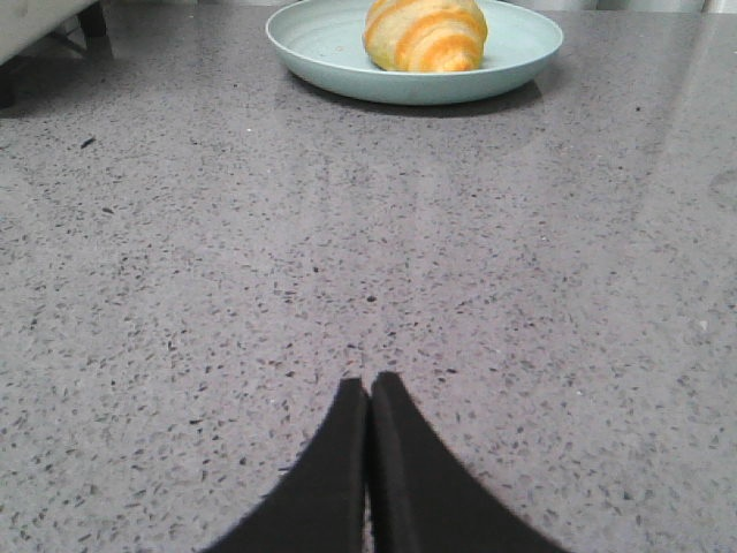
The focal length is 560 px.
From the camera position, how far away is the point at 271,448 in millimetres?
156

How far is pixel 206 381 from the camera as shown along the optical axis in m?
0.174

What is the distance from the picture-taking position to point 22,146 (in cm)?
29.7

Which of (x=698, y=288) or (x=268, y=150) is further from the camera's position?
(x=268, y=150)

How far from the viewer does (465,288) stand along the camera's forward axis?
0.213 meters

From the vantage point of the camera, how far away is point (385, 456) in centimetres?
8.4

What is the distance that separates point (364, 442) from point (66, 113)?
0.323 meters

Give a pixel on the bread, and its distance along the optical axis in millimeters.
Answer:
(425, 32), 350 millimeters

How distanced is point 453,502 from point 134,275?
178mm

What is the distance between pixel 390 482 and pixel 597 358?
5.14 inches

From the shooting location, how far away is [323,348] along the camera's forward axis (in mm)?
187

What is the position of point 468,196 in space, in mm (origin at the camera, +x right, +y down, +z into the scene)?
(45, -32, 267)

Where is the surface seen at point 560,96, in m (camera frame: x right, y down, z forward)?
(0.122, -0.110, 0.369)

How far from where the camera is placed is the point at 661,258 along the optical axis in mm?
231

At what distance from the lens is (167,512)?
0.464 ft

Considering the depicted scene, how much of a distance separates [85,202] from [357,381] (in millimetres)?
198

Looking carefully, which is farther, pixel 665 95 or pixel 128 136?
pixel 665 95

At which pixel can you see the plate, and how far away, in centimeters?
(324,47), 43.2 centimeters

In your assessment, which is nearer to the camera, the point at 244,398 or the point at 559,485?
the point at 559,485
